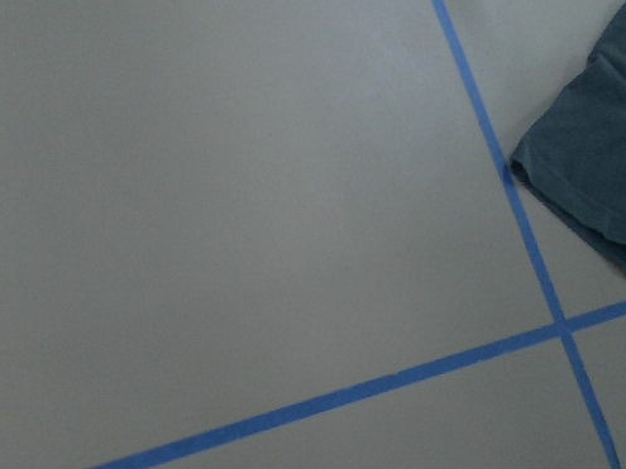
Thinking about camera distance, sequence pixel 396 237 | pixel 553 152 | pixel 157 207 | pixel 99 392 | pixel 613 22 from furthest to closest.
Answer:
pixel 613 22 > pixel 553 152 > pixel 396 237 > pixel 157 207 > pixel 99 392

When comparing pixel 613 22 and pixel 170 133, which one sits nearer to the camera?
pixel 170 133

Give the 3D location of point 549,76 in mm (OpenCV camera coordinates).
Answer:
(197, -132, 495)

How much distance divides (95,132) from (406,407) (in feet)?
0.906

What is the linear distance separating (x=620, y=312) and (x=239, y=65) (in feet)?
1.105

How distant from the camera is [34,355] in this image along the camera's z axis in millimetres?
344

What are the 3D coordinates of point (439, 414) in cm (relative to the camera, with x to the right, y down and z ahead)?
(8.3, 11.8, 38.7)

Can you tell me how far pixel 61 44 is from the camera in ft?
1.341

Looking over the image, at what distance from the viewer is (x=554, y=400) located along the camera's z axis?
0.408 meters

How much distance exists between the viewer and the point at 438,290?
41.4 centimetres

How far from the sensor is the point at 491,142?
0.461 meters

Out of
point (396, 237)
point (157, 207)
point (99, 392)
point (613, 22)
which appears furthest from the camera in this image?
point (613, 22)

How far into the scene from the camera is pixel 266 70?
0.438m

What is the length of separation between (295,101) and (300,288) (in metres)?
0.141

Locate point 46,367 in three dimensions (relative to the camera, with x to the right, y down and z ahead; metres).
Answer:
(-0.158, 0.079, 0.344)

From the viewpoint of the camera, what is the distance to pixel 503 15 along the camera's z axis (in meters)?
0.504

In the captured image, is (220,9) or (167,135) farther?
(220,9)

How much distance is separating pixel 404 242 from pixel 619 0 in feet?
1.076

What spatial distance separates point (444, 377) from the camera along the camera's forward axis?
395 millimetres

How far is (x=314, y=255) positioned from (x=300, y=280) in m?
0.020

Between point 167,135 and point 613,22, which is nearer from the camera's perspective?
point 167,135

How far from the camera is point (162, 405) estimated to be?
1.153ft

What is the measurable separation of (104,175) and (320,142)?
0.499ft
